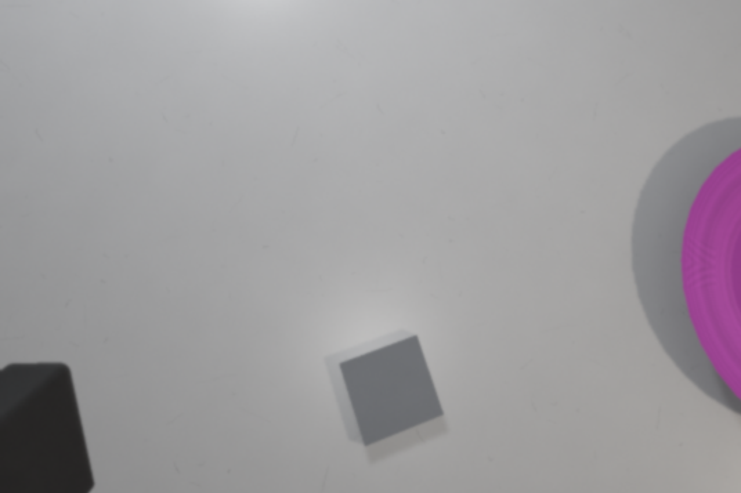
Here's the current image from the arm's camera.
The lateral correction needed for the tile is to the left.
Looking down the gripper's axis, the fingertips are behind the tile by 22.0 cm.
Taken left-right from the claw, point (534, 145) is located 7.7 cm to the right.
